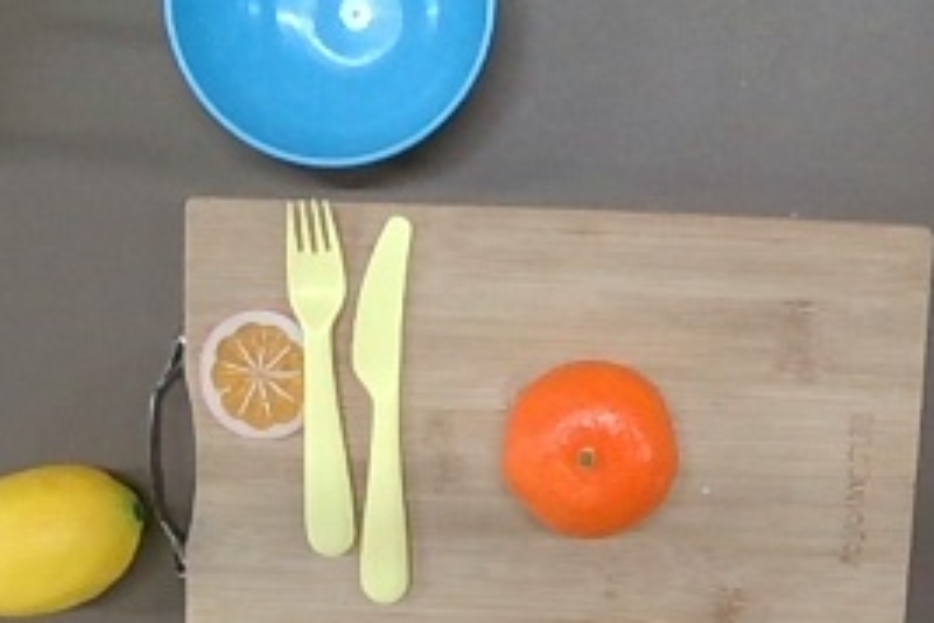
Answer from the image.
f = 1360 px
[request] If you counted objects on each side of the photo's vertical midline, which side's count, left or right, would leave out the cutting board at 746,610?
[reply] left
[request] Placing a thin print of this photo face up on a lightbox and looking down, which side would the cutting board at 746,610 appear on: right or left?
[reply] right
